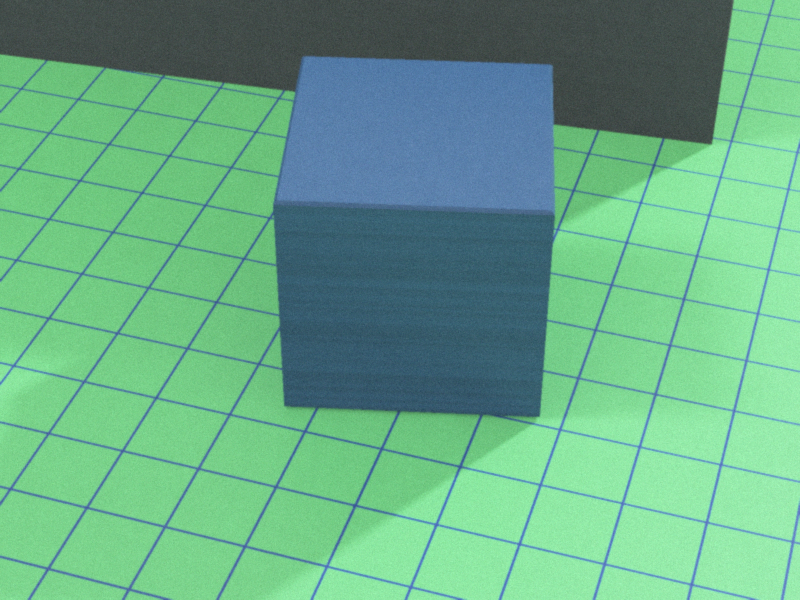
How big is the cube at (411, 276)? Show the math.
Real span ≈ 8.7 cm
Opposite edges: (407, 411), (419, 60)
Apparent span = √((419 − 407)² + (411 − 60)²) = 351 px
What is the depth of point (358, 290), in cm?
39.6
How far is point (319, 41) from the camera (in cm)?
51.9
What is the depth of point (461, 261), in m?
0.389
